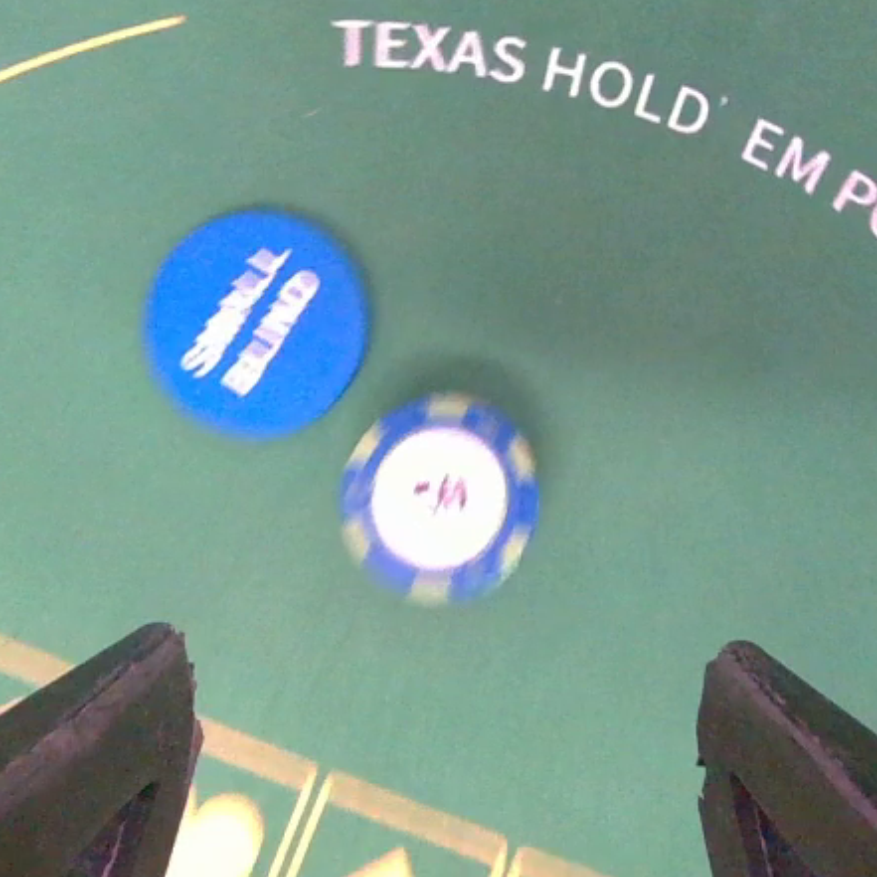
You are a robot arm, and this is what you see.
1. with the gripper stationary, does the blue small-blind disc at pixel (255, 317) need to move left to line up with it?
No
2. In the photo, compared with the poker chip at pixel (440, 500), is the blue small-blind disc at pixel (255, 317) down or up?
up
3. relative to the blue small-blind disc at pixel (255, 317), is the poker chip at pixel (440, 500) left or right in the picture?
right
